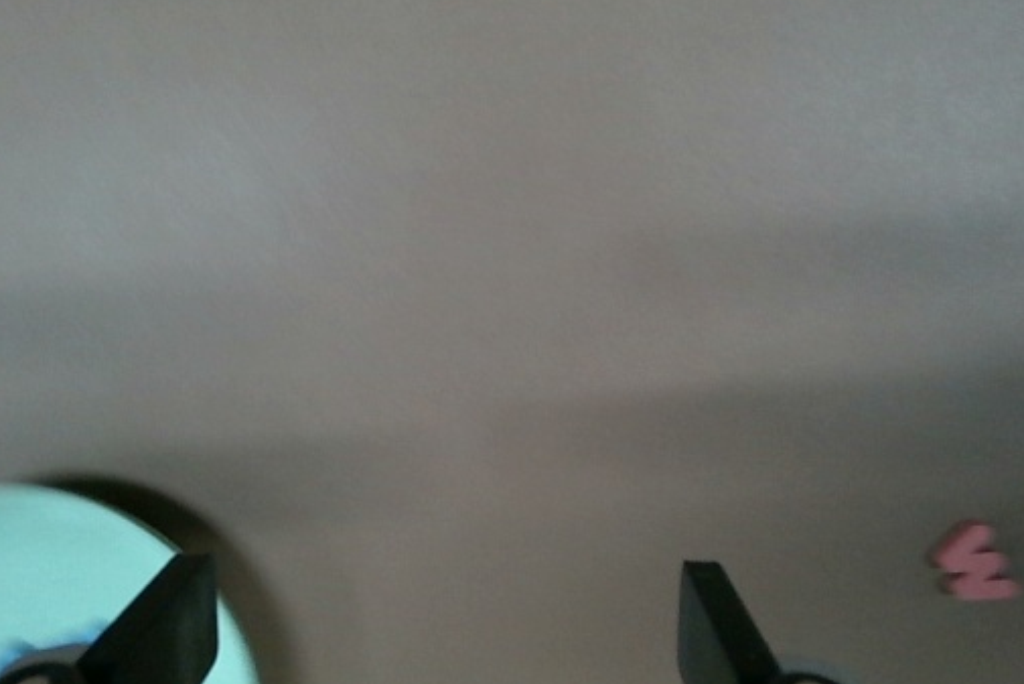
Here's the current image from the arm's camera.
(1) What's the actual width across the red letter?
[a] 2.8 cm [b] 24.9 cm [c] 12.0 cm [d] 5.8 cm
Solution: a
